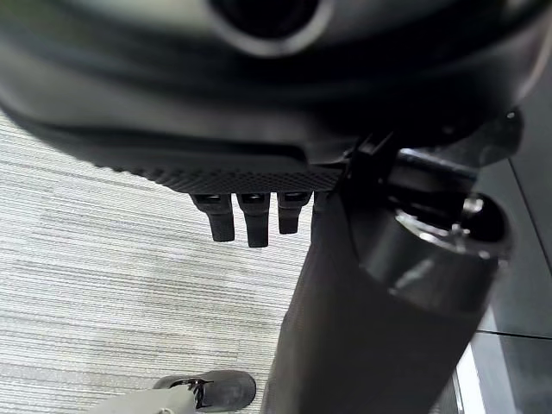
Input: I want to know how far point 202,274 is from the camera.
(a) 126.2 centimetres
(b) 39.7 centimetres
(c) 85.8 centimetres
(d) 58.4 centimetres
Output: d
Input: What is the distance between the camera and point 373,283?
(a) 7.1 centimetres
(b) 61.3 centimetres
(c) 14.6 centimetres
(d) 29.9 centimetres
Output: a
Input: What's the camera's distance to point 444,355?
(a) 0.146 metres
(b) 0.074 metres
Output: b
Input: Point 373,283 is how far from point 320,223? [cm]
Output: 2.5 centimetres
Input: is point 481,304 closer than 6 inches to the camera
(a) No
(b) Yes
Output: b
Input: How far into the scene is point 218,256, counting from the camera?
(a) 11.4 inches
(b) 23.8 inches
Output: b
